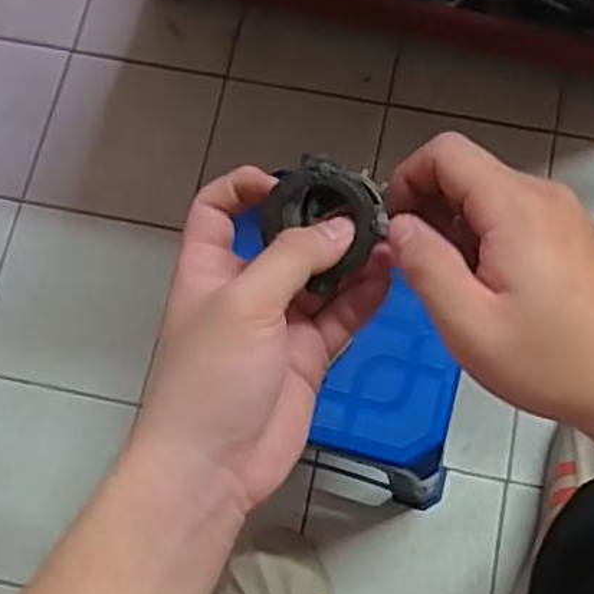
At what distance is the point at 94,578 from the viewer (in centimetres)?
31.4

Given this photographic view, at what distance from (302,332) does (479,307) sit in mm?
99

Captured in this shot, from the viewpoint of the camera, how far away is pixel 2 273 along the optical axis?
0.975 m

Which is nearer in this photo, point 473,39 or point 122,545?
point 122,545

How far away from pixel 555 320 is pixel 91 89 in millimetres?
845

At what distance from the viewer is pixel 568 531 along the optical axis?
70.0cm

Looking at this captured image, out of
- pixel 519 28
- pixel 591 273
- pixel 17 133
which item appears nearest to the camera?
pixel 591 273

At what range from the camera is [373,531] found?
88.6 cm

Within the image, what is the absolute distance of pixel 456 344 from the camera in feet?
1.023

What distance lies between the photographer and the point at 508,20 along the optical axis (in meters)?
0.899

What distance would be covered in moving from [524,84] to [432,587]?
58.6 cm

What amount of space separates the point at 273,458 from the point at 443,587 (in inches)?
23.43

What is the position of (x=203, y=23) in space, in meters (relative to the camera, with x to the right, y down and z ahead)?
(-0.120, -0.349, 1.034)

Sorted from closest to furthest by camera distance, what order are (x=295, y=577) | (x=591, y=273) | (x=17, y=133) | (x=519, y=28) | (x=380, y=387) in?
(x=591, y=273) < (x=380, y=387) < (x=295, y=577) < (x=519, y=28) < (x=17, y=133)

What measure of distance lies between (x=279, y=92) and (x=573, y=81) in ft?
1.187

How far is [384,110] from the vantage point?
981 mm

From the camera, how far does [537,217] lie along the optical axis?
0.312 metres

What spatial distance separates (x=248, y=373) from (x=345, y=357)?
0.353 meters

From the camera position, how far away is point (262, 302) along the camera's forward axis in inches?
12.83

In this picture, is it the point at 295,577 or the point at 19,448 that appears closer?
the point at 295,577

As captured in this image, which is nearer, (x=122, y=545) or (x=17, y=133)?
(x=122, y=545)

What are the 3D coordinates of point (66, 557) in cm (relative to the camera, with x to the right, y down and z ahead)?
(-8.6, 9.7, 32.3)

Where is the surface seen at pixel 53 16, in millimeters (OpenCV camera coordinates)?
(-315, -364, 1056)
